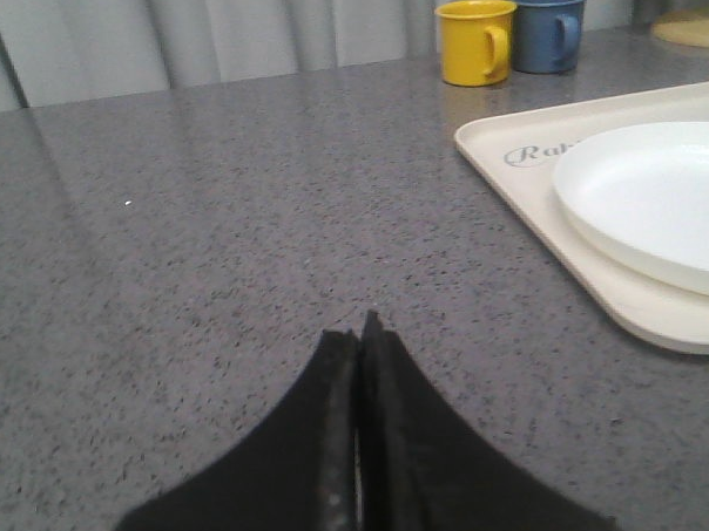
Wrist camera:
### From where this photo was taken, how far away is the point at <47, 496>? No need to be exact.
Roughly 22cm

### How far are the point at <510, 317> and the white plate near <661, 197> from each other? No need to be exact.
Roughly 14cm

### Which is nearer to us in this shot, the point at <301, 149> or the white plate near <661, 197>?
The white plate near <661, 197>

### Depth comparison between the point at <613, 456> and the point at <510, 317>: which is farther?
The point at <510, 317>

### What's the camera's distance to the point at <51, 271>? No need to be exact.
Roughly 35cm

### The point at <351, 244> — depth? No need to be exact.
Roughly 34cm

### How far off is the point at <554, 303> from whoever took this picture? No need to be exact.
Roughly 28cm

